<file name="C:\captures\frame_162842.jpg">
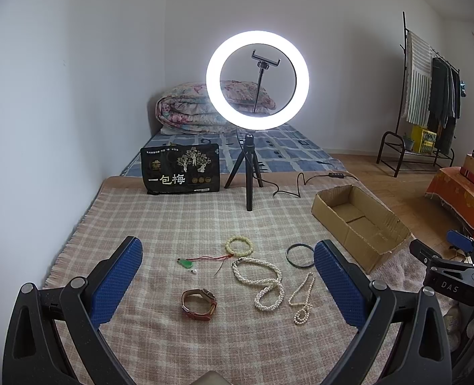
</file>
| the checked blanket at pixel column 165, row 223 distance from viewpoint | 19.5 in |
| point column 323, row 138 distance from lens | 74.5 in |
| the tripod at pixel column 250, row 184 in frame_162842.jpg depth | 22.7 in |
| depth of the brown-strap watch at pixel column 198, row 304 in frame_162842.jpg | 12.6 in |
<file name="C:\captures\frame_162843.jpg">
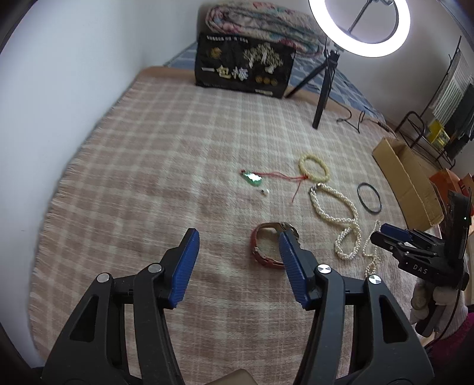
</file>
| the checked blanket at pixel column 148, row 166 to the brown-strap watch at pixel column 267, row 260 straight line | 8.2 in |
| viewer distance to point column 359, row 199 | 11.4 in |
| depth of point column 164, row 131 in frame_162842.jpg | 47.0 in |
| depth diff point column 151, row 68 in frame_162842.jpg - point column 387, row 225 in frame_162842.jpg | 23.4 in |
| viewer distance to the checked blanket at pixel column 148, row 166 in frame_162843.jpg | 9.7 in |
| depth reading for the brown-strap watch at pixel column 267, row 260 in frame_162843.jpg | 7.6 in |
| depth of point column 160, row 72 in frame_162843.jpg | 16.2 in |
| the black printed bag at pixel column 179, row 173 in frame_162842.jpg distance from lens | 23.5 in |
